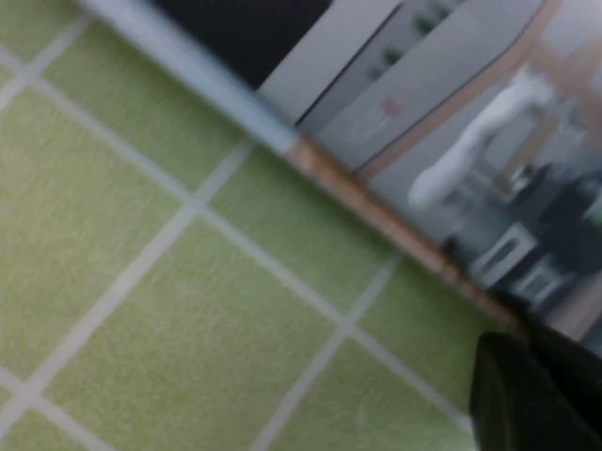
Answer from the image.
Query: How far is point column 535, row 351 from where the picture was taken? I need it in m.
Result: I'd say 0.100 metres.
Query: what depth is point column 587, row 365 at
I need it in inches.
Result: Roughly 3.5 inches from the viewpoint.
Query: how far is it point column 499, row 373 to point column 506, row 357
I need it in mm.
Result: About 7 millimetres.
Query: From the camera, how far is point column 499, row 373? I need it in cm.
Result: That's 8.7 centimetres.
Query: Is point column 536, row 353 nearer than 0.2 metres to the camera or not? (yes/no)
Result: yes
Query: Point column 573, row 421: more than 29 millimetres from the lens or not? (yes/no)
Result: yes
